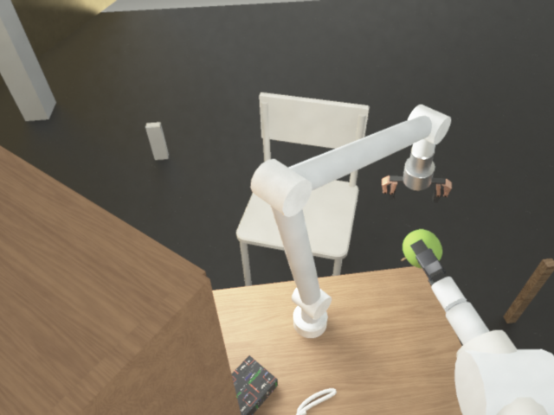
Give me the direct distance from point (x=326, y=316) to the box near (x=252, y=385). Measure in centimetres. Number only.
20.0
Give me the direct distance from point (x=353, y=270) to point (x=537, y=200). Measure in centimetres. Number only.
120.4
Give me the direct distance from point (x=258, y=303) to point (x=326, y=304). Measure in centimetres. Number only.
17.9
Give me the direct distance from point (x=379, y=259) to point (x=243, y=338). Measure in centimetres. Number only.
139.1
